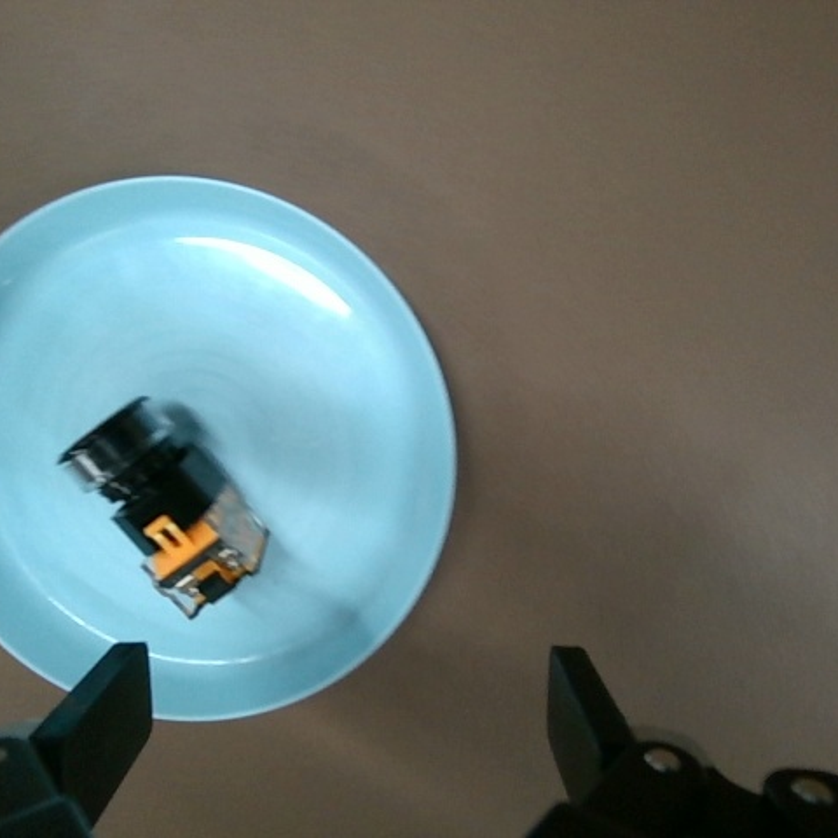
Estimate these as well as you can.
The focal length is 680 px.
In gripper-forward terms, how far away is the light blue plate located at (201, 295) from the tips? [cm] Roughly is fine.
8
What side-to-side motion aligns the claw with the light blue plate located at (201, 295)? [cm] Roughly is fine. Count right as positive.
-6
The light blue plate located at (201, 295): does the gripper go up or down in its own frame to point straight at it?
up
